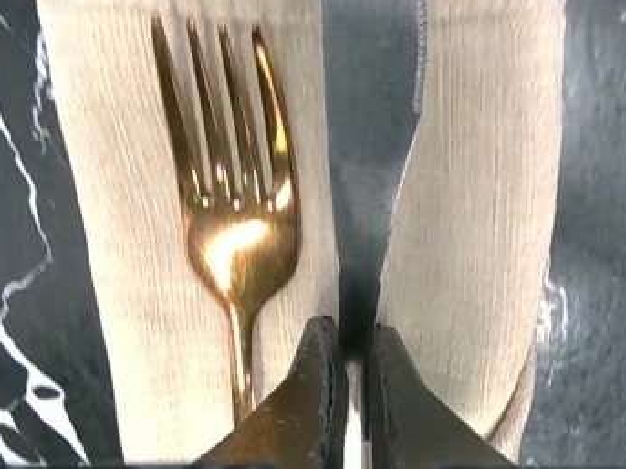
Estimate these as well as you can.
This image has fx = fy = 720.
**Question:** I need to know: is the spot at pixel [84, 342] over 5 inches from the camera? Yes or no?
**Answer:** Yes

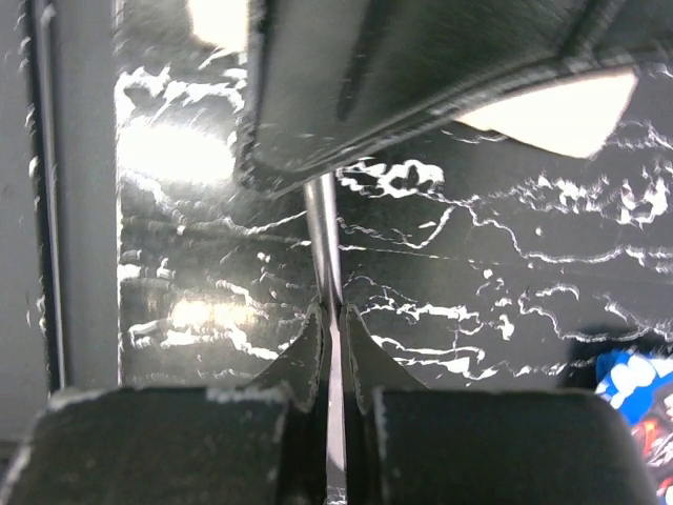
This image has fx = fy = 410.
**Question:** I need to know: is the spot at pixel [398, 204] over 7 inches from the camera? Yes or no?
**Answer:** Yes

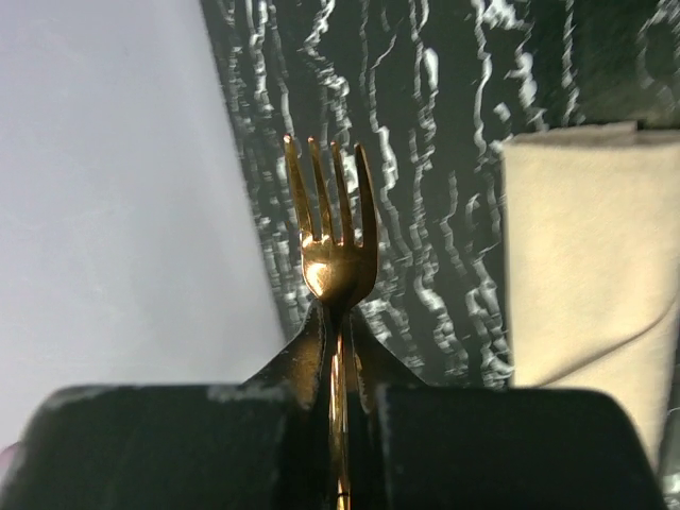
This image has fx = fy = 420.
**Question:** I need to know: is the spot at pixel [458, 435] over 0.6 inches from the camera? Yes or no?
**Answer:** Yes

